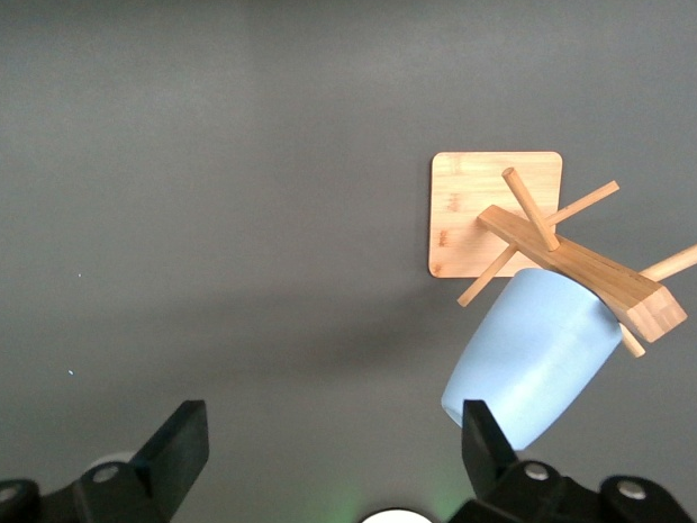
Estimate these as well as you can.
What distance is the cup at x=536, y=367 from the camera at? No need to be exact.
Roughly 25cm from the viewpoint.

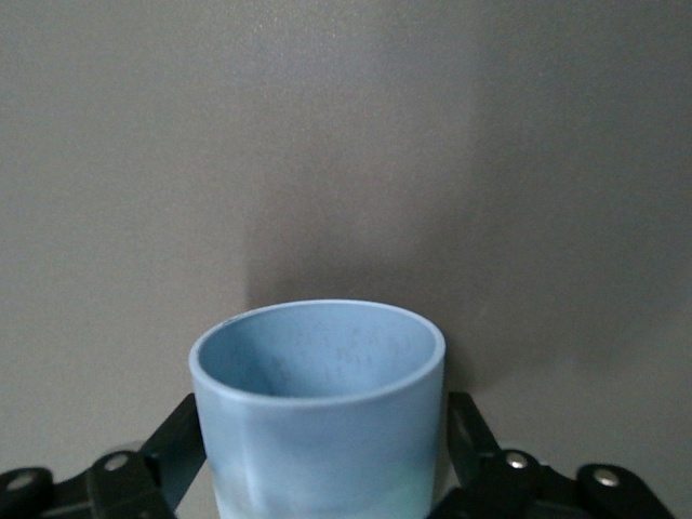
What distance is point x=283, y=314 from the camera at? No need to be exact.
Roughly 16cm from the viewpoint.

